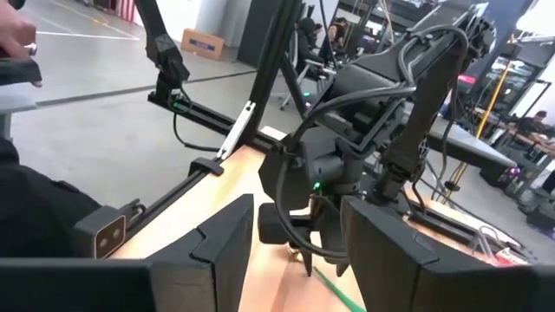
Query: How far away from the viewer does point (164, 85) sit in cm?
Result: Roughly 63cm from the viewpoint.
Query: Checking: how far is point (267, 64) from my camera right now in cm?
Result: Point (267, 64) sits about 57cm away.
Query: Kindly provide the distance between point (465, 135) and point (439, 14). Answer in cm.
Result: Around 83cm, point to point.
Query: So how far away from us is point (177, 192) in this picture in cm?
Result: Depth: 43cm.
